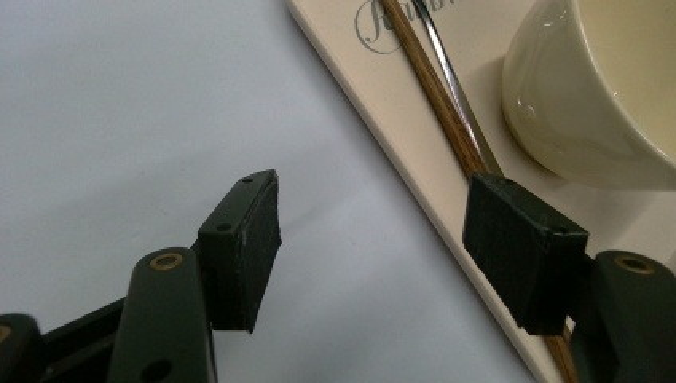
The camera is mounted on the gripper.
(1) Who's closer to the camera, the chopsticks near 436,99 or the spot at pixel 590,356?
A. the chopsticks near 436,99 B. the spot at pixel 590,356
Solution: B
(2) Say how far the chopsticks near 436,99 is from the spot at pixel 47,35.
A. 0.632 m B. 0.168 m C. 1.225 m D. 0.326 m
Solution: B
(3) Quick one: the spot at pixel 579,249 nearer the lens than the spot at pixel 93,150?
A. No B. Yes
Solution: B
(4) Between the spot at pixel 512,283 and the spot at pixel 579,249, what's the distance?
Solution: 0.017 m
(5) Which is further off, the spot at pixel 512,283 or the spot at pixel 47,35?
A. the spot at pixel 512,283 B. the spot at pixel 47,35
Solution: B
